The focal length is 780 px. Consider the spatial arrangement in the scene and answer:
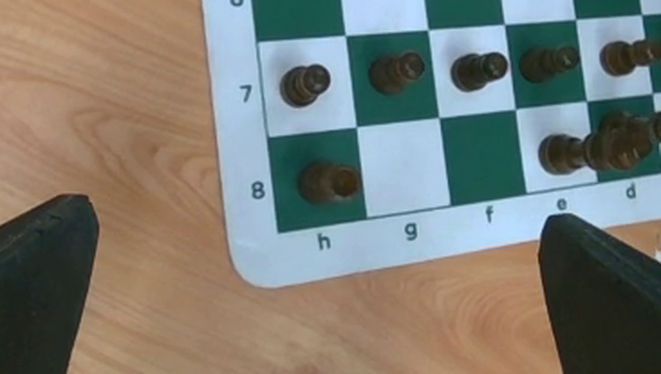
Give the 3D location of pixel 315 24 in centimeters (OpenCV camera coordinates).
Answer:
(-0.6, -6.5, 30.6)

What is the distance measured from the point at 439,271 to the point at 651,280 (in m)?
0.22

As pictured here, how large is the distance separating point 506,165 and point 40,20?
19.6 cm

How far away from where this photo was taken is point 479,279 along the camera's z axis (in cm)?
33.1

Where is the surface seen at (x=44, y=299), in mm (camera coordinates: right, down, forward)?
(-46, 18, 125)

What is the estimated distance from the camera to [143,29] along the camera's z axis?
0.29m

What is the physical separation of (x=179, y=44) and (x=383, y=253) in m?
0.12

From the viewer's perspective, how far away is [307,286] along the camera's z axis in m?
0.31

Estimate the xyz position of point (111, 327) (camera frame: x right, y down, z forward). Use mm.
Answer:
(-79, 50, 282)

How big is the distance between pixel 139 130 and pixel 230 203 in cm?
4.3

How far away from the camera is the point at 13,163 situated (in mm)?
271

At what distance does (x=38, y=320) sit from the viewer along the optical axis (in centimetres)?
12.3

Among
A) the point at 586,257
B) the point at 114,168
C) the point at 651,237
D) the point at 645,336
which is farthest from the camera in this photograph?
the point at 651,237

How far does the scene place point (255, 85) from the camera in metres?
0.30

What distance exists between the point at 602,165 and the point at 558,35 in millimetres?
66

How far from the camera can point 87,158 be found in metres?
0.28

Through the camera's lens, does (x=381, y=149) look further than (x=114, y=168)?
Yes

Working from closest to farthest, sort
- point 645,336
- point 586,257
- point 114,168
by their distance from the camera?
point 645,336, point 586,257, point 114,168

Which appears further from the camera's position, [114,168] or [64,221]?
[114,168]

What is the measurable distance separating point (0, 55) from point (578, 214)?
24.6 cm

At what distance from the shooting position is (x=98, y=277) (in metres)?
0.28

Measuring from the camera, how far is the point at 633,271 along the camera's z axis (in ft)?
0.36

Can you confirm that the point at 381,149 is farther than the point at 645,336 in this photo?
Yes
